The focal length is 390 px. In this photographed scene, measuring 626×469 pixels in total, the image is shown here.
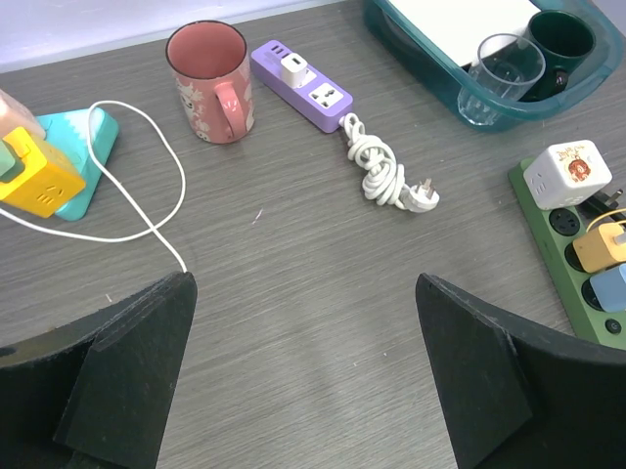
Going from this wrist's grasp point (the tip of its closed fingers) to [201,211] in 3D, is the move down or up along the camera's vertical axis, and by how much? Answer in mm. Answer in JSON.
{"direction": "up", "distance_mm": 48}

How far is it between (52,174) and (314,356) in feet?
1.063

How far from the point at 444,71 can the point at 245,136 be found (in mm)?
273

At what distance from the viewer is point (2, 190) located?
365mm

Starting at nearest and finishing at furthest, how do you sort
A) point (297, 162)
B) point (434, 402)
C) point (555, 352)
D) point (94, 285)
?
point (555, 352) < point (434, 402) < point (94, 285) < point (297, 162)

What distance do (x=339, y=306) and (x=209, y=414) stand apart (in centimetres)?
17.1

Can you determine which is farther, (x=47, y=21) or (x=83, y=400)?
(x=47, y=21)

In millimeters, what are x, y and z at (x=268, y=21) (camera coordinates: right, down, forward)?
(-71, -334, 593)

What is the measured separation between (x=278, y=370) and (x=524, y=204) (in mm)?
360

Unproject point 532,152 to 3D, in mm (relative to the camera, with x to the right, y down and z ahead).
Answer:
(301, -115, 524)

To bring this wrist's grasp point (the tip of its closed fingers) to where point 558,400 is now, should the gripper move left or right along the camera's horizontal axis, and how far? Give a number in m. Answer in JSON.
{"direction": "right", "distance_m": 0.046}

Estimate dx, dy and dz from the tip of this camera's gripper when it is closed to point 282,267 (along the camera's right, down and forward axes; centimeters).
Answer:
(-3.3, 1.7, 29.0)

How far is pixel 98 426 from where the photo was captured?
8.3 centimetres

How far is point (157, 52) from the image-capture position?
55.5cm

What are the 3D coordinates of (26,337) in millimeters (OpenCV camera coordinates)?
(-297, 105, 393)

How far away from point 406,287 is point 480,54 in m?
0.306

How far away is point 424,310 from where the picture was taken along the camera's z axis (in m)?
0.141

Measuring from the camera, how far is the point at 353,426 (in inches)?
14.92

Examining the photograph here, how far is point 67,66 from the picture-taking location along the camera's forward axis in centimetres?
53.5

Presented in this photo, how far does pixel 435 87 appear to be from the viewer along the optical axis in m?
0.538

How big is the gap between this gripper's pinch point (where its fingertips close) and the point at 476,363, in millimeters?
70

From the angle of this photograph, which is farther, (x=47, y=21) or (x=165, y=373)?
(x=47, y=21)

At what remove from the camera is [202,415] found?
1.229 ft

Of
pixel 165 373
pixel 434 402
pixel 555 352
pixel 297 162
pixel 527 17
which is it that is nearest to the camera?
pixel 555 352

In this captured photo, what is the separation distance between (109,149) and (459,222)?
438 millimetres

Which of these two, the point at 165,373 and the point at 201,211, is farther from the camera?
the point at 201,211

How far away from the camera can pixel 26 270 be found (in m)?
0.420
